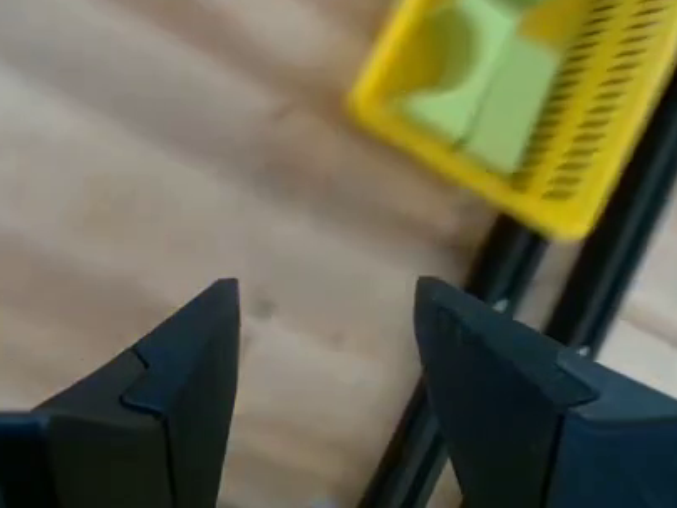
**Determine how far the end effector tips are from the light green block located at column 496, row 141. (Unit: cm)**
Approximately 17.5 cm.

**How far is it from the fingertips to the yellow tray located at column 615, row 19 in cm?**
Approximately 23.6 cm.

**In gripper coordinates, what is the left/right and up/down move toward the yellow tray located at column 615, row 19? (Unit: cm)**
14.9 cm right, then 5.0 cm up.

